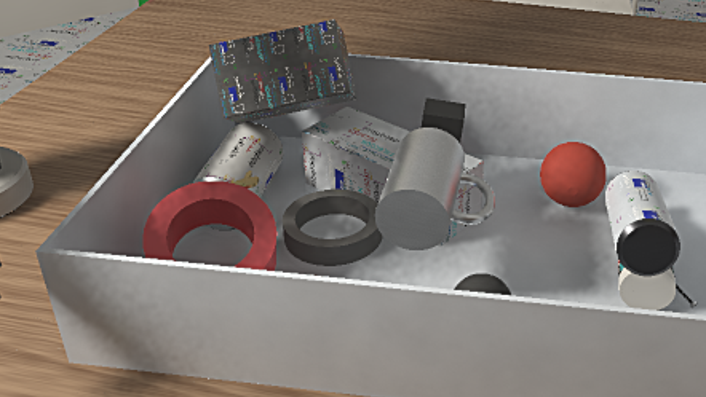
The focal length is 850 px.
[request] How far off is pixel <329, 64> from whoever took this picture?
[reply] Close to 898 mm.
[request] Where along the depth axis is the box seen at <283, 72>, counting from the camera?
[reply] Somewhere near 904 mm.
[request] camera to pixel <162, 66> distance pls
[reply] The camera is 1259 mm from pixel <162, 66>.
